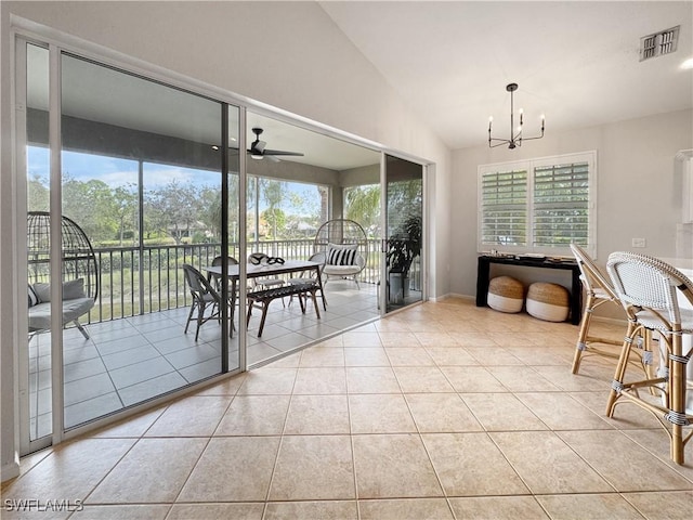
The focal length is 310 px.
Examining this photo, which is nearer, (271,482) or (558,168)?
(271,482)

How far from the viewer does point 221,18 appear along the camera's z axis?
213 cm

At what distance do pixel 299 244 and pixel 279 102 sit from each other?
4695 millimetres

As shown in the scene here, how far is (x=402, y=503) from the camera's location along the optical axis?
51.8 inches

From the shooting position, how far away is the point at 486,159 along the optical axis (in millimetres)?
4746

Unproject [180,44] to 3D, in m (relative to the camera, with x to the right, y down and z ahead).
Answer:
(-1.05, -1.36, 1.94)

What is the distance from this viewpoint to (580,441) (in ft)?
5.56

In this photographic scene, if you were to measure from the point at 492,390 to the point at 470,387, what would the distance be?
147 mm

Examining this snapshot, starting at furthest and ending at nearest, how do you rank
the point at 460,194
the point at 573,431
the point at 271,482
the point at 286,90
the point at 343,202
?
the point at 343,202, the point at 460,194, the point at 286,90, the point at 573,431, the point at 271,482

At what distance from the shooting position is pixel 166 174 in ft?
6.84

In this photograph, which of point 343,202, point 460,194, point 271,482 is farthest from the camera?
point 343,202

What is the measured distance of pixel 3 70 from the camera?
4.61 feet

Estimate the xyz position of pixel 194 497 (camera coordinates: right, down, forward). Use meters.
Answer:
(-0.66, 1.04, 1.34)

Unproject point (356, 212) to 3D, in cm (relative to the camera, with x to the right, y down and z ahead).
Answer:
(25, -112, 732)

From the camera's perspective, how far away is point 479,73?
3254mm

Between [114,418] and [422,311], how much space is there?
3578mm

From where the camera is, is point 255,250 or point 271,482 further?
point 255,250

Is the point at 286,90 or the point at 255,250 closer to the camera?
the point at 286,90

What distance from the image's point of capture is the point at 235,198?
2.45m

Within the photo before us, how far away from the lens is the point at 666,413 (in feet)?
5.25

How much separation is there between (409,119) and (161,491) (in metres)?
4.32

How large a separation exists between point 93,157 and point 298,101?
1.56 m

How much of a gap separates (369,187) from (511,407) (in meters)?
5.77
